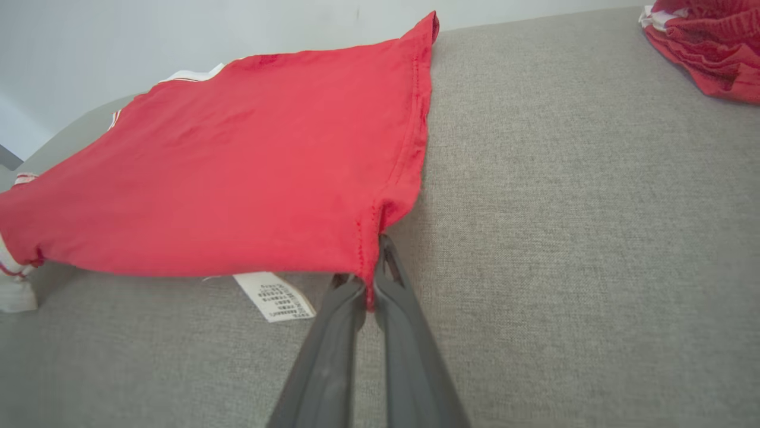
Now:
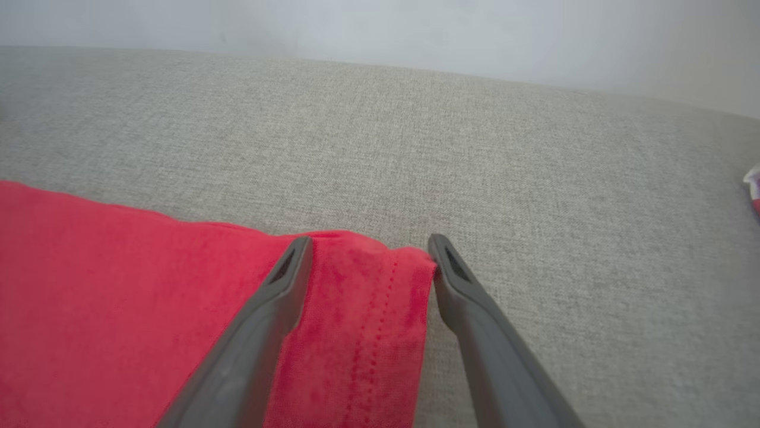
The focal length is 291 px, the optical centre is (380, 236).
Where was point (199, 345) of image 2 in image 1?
[364, 110]
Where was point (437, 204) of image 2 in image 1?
[457, 60]
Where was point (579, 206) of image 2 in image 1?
[531, 47]
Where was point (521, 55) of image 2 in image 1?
[514, 19]
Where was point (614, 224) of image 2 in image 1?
[549, 49]
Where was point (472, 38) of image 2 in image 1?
[476, 16]
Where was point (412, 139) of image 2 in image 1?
[442, 46]
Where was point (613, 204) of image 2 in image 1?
[550, 44]
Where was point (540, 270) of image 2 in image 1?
[508, 67]
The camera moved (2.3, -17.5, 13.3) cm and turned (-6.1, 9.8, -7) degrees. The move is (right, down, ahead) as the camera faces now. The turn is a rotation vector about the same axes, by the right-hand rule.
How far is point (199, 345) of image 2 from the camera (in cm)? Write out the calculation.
Same point in image 1: (364, 110)
Lens distortion: small
With the camera's turn undone = (364, 110) rotated by (6.1, -9.8, 7) degrees = (330, 64)
Disparity in y = 64 - 345 = -281 px
Pixels from centre = 64 - 236 = -172 px
Depth = (focal length · move down - pixels from centre · move ahead) / disparity = (291 · (-17.5) - (-172) · 13.3) / (-281) = (-5092.5 - (-2287.6)) / (-281) = -2804.9 / (-281) = 10.0 cm
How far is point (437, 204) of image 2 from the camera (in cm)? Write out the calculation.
Same point in image 1: (457, 60)
Lens distortion: small
With the camera's turn undone = (457, 60) rotated by (6.1, -9.8, 7) degrees = (432, 31)
Disparity in y = 31 - 204 = -173 px
Pixels from centre = 31 - 236 = -205 px
Depth = (focal length · move down - pixels from centre · move ahead) / disparity = (291 · (-17.5) - (-205) · 13.3) / (-173) = (-5092.5 - (-2726.5)) / (-173) = -2366 / (-173) = 13.7 cm
